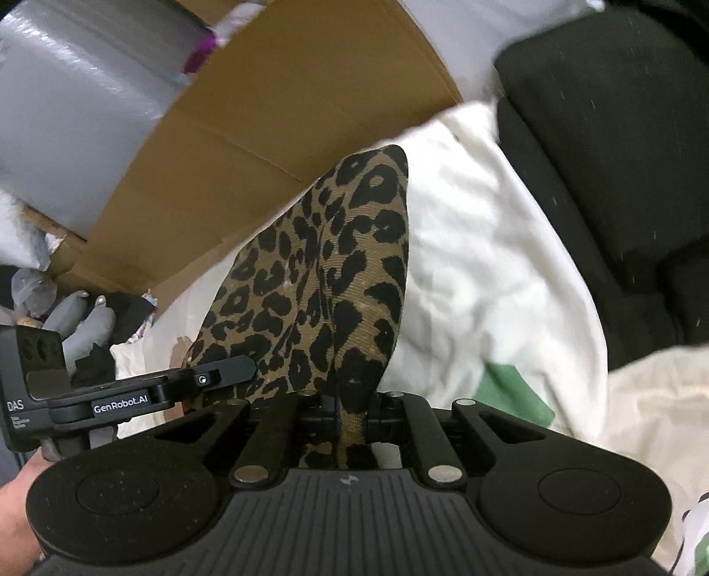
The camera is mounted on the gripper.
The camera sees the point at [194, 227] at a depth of 51.6 centimeters.
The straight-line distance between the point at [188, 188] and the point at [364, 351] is 44.5 centimeters.
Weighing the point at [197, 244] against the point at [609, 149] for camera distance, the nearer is the point at [609, 149].
